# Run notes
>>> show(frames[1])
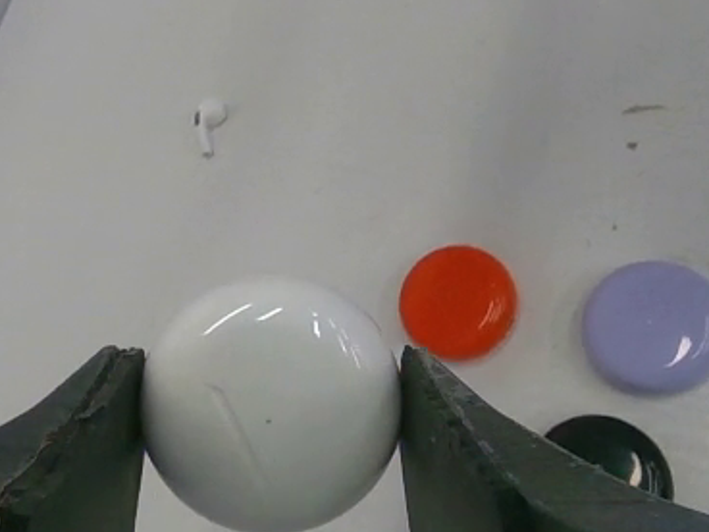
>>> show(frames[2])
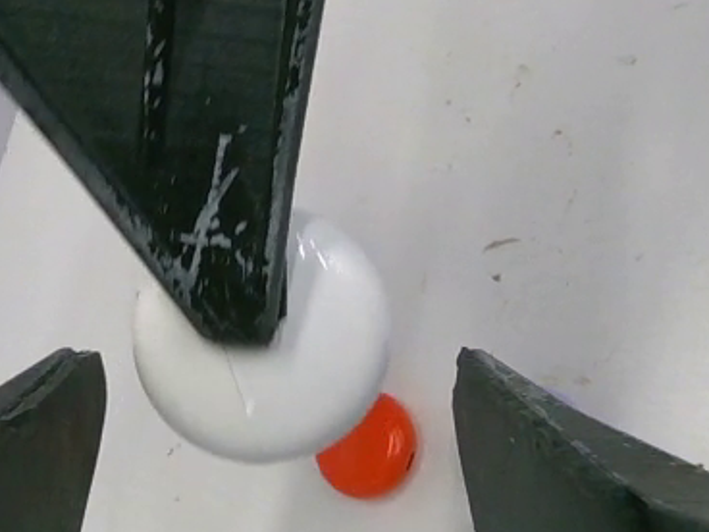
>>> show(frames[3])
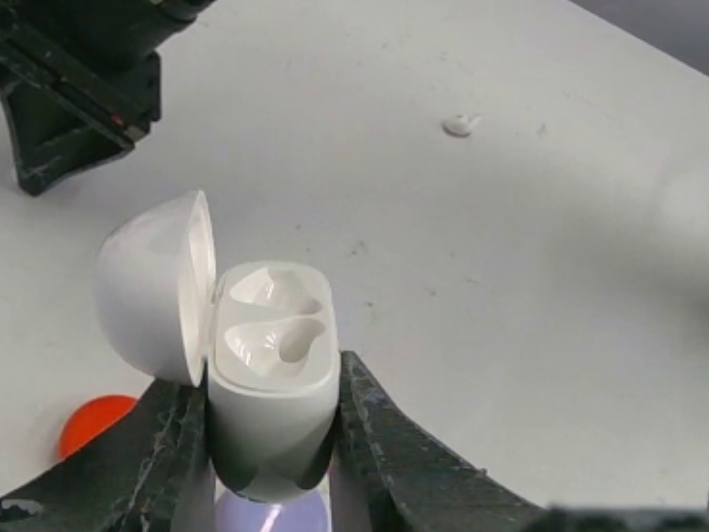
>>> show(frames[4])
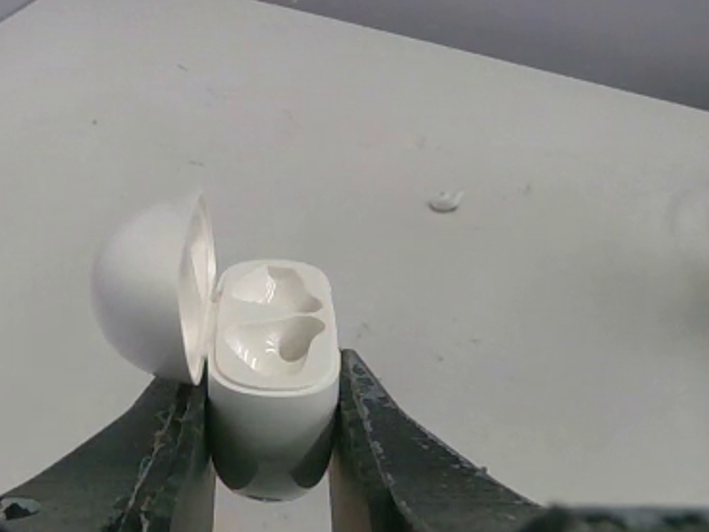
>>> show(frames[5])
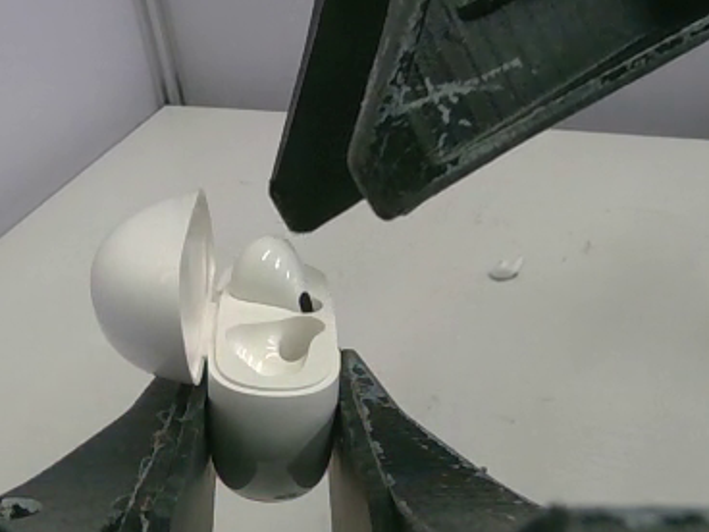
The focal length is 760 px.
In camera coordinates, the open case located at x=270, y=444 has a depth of 11.2 centimetres.
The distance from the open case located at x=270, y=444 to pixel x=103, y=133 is 83.2 centimetres.
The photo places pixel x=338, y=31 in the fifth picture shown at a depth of 17.1 centimetres.
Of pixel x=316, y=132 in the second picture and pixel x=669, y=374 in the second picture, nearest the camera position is pixel x=669, y=374 in the second picture.
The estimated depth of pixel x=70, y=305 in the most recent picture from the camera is 61.2 centimetres.
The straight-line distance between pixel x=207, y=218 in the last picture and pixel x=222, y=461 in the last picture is 4.1 centimetres.
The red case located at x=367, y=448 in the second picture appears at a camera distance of 33.8 centimetres.
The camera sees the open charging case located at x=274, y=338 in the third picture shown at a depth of 12.3 centimetres.
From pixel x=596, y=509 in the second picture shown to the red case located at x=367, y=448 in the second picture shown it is 26.1 centimetres.
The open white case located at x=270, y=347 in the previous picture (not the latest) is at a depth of 12.3 centimetres.
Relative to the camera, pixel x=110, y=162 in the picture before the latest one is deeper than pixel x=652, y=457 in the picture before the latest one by 13.8 centimetres.
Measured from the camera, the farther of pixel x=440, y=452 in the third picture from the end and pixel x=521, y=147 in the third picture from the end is pixel x=521, y=147 in the third picture from the end.
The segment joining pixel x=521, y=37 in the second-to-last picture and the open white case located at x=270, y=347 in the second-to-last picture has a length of 73.6 centimetres.
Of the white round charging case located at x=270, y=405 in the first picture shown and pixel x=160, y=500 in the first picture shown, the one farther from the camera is pixel x=160, y=500 in the first picture shown.
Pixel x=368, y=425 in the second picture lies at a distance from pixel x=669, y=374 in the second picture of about 12.4 centimetres.
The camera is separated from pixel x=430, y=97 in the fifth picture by 12.5 centimetres.
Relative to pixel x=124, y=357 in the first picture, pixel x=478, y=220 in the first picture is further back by 20.9 centimetres.
